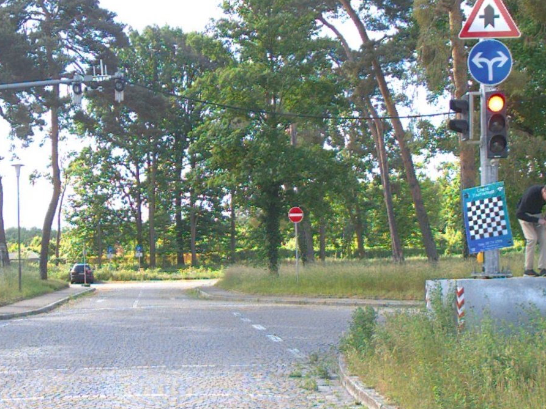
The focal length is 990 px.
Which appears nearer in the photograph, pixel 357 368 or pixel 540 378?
pixel 540 378

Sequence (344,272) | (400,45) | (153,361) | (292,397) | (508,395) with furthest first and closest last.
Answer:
(400,45), (344,272), (153,361), (292,397), (508,395)

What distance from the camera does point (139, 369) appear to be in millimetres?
13727

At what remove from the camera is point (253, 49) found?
4554 centimetres

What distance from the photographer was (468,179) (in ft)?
125

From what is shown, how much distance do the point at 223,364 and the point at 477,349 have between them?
5674 mm

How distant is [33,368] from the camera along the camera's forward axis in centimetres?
1397

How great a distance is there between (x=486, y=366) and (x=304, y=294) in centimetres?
2866

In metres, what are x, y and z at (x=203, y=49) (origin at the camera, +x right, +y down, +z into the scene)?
(-3.06, -6.48, 43.75)

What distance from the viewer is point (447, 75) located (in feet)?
117

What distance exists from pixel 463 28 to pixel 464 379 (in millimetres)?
6049

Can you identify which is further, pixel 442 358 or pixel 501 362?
pixel 442 358

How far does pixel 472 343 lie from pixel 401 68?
3318 centimetres

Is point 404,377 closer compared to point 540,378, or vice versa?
point 540,378

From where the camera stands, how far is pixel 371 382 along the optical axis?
436 inches

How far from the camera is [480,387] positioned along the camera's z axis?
913 cm

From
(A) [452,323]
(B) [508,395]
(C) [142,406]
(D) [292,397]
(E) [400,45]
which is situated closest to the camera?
(B) [508,395]

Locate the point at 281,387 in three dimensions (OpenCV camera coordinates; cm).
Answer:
(11, 211, 1195)

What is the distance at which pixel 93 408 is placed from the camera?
1009 centimetres

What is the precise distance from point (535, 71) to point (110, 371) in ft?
102

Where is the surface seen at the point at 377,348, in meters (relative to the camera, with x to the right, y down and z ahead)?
(1.25, 1.65, 11.99)

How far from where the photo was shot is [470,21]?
13.8 m

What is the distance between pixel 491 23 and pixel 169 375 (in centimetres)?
624
